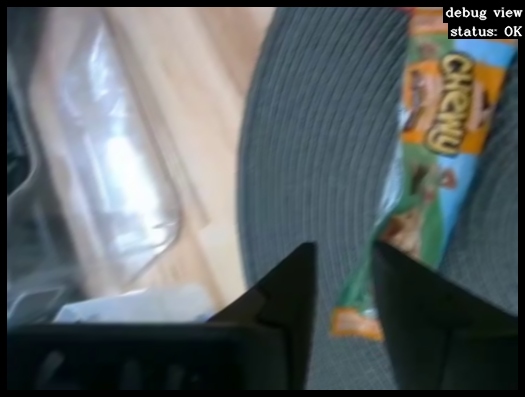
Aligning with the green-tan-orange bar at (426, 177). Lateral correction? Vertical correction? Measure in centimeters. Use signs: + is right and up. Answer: 3.0, 1.8
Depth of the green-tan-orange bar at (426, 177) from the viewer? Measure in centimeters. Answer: 12.8
